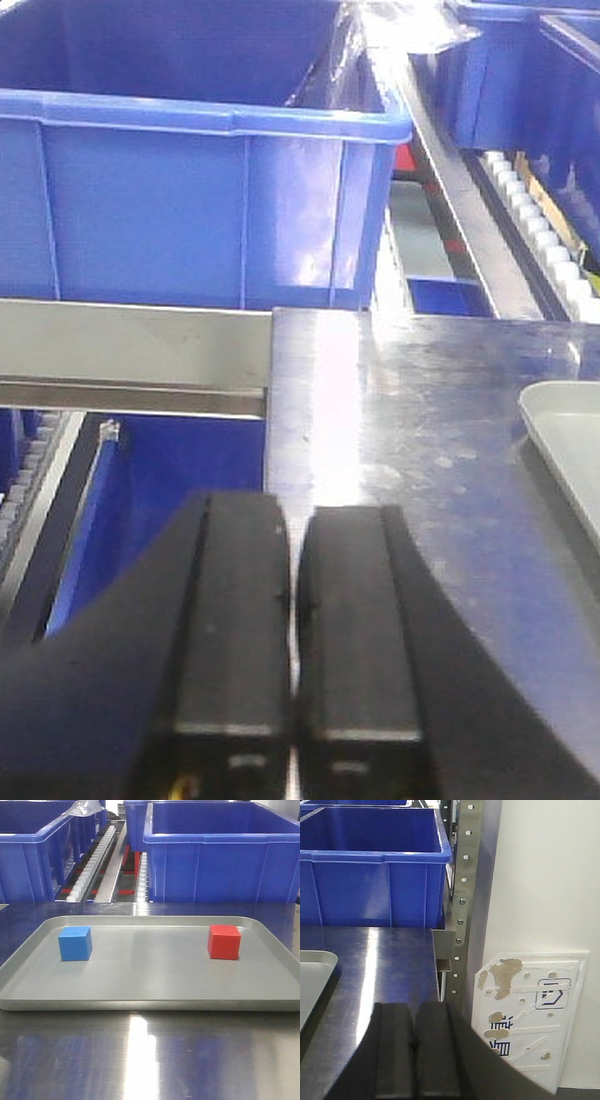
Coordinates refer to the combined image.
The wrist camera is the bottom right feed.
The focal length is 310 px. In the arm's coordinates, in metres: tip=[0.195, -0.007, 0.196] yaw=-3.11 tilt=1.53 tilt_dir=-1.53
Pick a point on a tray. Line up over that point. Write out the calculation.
Tray: pixel (307, 987)
Where the gripper would land: (414, 1017)
Error right in the image: about -0.135 m
Error up in the image: about 0.234 m
Image right, in the arm's axes = (cos(yaw), sin(yaw)) = (cos(-3.11), sin(-3.11)) = (-1.000, -0.032)
Image up, in the arm's axes = (-sin(yaw), cos(yaw)) = (0.032, -1.000)
Move = error right * image right + error up * image up = -0.135 * (-1.000, -0.032) + 0.234 * (0.032, -1.000) = (0.142, -0.230) m
New position = tip + move = (0.195, -0.007) + (0.142, -0.230) = (0.337, -0.237) m
Length of the move = sqrt(0.142^2 + (-0.230)^2) = 0.270 m
Lined up before moving (within 0.02 m)? 0.270 >= 0.02, so no
